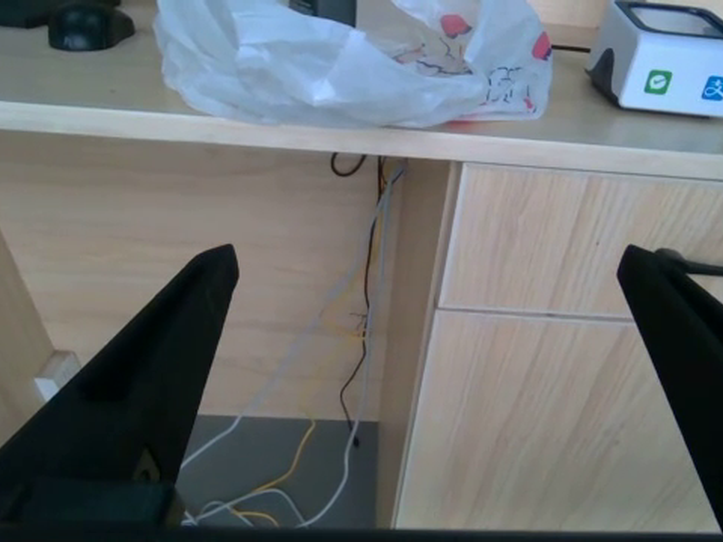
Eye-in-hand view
- What's the distance to pixel (630, 60) from the camera position (inches)? A rough figure will do. Answer in JSON.
- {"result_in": 14}
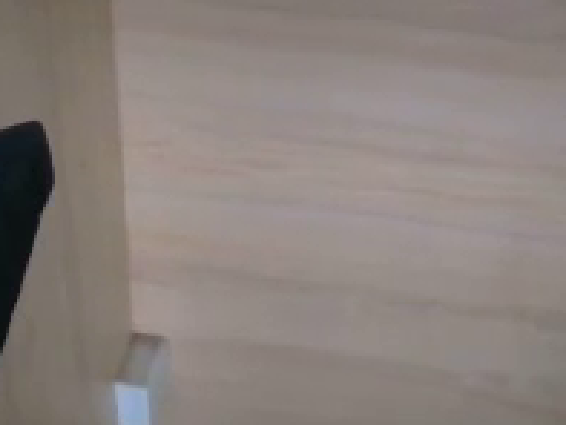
- What's the distance to pixel (87, 30) from the camera position (inches)? A rough figure will do. Answer in JSON.
- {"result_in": 33}
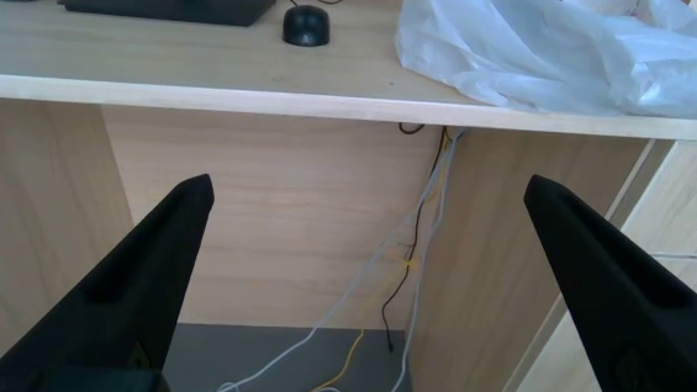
- What's the distance to pixel (101, 153) from the camera position (inches)? A rough figure will do. Answer in JSON.
- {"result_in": 32}
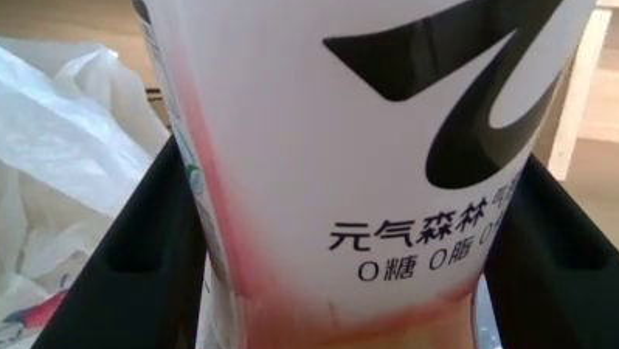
- What's the distance to pixel (106, 270) from the camera position (inches)? A rough figure will do. Answer in JSON.
- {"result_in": 3}
